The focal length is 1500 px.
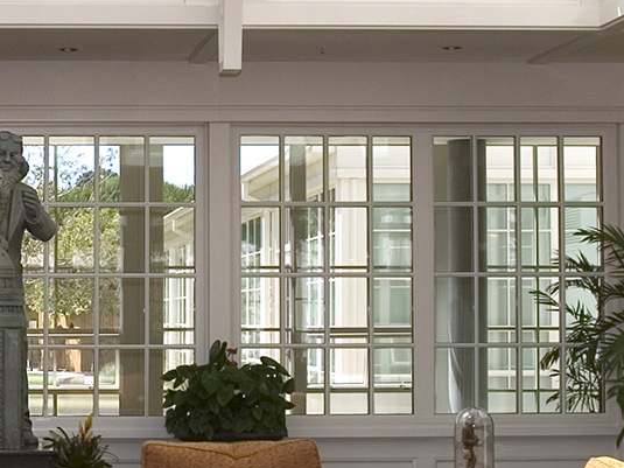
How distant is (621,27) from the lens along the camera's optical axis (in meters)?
8.28

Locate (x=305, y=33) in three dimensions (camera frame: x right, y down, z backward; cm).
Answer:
(-5, -107, -820)

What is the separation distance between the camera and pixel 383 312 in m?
9.34

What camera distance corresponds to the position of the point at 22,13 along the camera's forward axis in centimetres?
766

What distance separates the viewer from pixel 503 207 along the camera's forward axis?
9.55 metres

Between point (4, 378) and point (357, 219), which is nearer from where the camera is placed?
point (4, 378)

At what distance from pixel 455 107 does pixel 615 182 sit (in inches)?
42.2

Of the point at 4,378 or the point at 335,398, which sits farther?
the point at 335,398

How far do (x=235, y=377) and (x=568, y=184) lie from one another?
2.61m

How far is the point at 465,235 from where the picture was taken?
950 centimetres

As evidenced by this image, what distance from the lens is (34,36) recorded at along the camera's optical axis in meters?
8.03

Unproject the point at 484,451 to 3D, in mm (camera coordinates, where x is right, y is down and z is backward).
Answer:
(822, 1060, -7559)

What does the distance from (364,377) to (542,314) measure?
1.15 meters

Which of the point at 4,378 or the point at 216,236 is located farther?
the point at 216,236

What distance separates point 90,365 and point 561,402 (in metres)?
2.87

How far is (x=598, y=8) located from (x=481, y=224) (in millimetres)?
1695

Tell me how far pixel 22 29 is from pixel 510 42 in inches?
107

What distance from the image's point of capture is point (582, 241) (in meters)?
9.50

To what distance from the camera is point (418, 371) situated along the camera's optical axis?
9.34 meters

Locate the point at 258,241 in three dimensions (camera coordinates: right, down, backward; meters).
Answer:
(-0.33, 0.04, -9.20)

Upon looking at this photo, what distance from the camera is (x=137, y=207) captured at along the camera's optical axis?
29.9 feet
